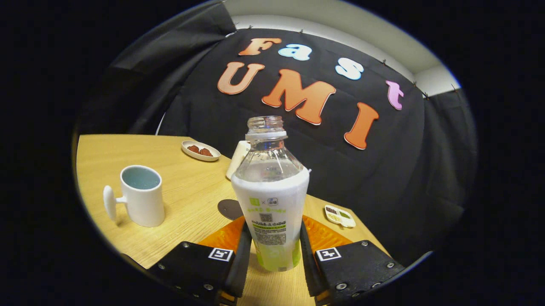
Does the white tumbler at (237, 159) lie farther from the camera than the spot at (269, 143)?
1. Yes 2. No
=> 1
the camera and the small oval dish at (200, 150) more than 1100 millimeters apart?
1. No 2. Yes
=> 1
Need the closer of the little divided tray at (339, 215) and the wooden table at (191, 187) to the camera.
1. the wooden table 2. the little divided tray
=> 1
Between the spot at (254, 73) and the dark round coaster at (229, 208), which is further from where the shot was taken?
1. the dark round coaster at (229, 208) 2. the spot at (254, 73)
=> 2
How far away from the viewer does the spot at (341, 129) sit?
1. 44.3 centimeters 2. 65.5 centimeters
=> 2
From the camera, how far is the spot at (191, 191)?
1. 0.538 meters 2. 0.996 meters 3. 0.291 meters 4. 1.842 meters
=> 3
